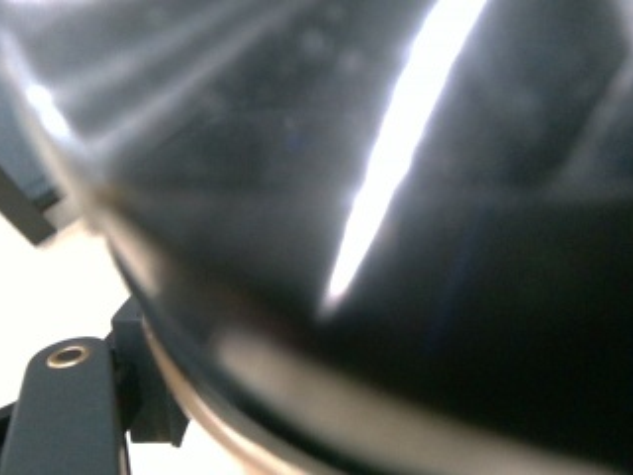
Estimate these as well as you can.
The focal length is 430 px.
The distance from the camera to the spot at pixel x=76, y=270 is 0.193 meters.
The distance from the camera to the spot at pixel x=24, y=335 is 0.174 meters.
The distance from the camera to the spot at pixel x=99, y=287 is 0.189 meters.
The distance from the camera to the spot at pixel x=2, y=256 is 0.194 meters.
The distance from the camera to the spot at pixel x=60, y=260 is 0.196 meters.
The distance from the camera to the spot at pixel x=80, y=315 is 0.182 meters.
